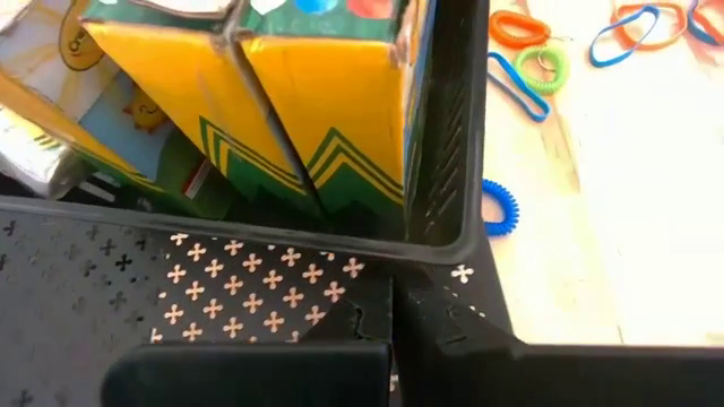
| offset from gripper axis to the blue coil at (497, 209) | right 0.096 meters, down 0.046 meters |
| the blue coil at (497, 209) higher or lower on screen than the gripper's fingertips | higher |
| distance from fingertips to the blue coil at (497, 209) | 0.199 meters |
